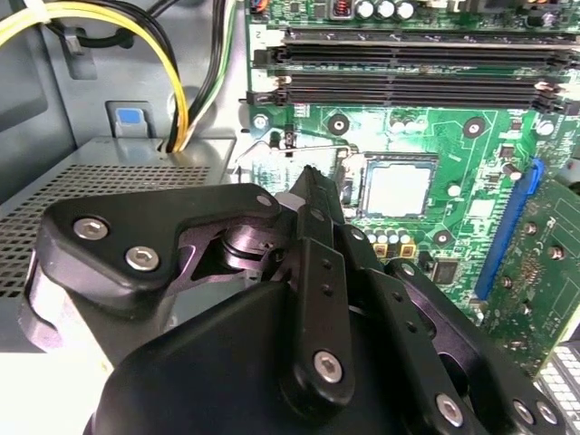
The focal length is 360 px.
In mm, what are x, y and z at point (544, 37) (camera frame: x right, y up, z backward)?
(119, 82, -165)

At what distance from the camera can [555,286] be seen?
0.184m

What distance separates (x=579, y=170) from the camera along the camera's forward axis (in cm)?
17.6

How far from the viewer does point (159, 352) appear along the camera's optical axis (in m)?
0.061

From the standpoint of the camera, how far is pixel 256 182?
0.220m

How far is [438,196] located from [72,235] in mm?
204

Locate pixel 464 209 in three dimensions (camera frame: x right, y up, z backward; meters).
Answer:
(0.111, 0.003, -0.227)

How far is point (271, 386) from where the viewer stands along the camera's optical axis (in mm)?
64

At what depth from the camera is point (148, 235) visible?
0.079 metres

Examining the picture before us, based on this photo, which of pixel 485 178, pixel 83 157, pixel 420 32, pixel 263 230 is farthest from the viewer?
pixel 485 178

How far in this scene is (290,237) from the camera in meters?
0.116

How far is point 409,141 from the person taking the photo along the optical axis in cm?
20.4

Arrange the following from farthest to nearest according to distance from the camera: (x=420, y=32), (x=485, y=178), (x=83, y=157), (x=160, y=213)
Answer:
(x=485, y=178) > (x=83, y=157) > (x=420, y=32) > (x=160, y=213)

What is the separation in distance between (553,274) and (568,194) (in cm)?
4.2

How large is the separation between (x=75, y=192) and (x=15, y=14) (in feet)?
0.230

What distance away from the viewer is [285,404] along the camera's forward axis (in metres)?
0.062

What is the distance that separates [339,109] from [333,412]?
16.4 cm

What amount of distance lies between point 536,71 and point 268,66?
13.5cm

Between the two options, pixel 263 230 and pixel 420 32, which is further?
pixel 420 32

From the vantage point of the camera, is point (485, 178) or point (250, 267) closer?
point (250, 267)

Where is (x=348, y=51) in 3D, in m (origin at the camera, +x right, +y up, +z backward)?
(0.029, 0.079, -0.173)

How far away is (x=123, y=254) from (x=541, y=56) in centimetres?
20.4

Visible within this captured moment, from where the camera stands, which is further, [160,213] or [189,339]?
[160,213]
